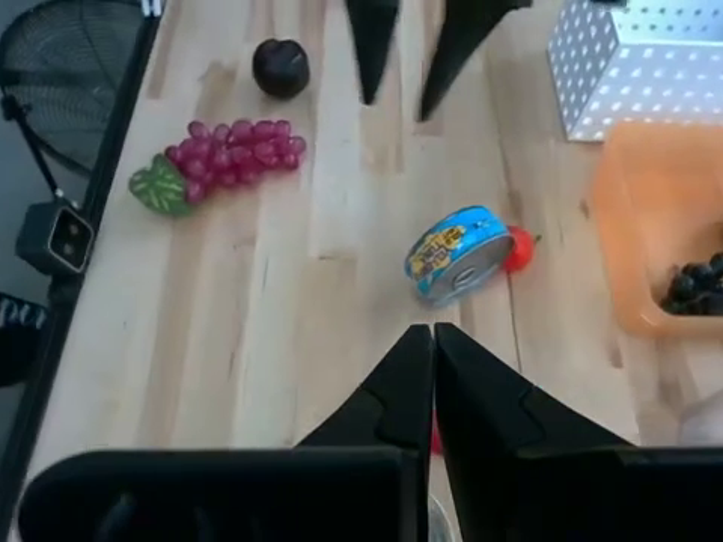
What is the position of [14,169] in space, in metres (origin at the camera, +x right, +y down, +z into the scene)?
(-1.035, -0.304, 1.524)

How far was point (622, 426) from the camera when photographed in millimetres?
365

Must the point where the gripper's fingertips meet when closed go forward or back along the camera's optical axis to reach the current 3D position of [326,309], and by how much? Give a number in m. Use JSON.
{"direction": "forward", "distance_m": 0.304}

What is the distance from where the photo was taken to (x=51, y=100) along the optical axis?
1.18 m

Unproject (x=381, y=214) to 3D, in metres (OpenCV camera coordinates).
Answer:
(0.020, -0.052, 0.452)

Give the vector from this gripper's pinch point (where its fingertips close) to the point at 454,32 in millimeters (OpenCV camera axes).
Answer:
(26, -131, 121)

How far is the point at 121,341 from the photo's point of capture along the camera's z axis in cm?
40.3

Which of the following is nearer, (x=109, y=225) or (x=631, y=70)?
(x=631, y=70)

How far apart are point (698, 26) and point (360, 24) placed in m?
0.47

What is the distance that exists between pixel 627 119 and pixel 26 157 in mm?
1682

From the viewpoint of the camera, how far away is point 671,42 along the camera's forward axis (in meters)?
0.38

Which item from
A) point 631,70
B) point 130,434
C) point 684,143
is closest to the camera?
point 130,434

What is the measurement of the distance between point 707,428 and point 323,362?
306mm

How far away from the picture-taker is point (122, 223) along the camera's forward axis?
451 mm

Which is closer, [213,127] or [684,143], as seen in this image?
[684,143]

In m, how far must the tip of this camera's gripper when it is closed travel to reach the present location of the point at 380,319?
0.30

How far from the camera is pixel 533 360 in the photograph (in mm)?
389

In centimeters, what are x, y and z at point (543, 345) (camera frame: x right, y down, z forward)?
(15.0, 6.2, 39.5)

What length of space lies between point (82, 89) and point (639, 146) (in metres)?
1.18

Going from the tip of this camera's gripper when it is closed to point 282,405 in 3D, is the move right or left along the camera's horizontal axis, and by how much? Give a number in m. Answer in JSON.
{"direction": "left", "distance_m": 0.078}

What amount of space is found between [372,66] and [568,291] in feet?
0.86

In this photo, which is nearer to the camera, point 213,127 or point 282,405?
point 282,405

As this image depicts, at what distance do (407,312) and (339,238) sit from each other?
9.2 cm

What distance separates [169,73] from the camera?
53.3 centimetres

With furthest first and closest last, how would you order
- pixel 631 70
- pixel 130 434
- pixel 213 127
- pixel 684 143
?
pixel 213 127
pixel 684 143
pixel 631 70
pixel 130 434

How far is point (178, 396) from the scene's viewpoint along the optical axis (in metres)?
0.38

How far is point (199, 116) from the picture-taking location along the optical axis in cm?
50.6
